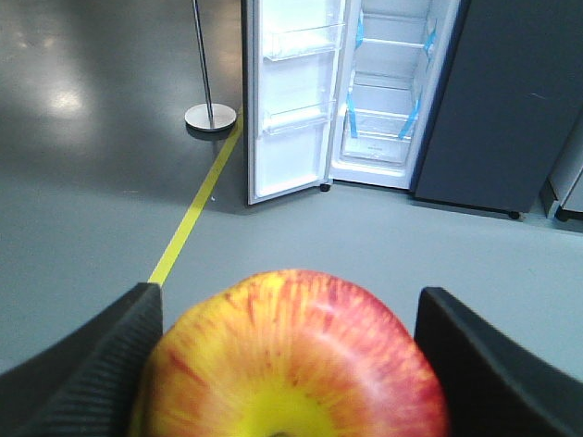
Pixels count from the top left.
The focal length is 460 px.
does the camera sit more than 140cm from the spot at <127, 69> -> Yep
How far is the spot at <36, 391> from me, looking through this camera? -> 7cm
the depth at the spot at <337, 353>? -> 9cm
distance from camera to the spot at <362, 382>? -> 9cm
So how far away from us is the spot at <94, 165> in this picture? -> 211cm
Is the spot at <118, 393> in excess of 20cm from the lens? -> Nope
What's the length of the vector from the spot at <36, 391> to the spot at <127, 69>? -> 317cm
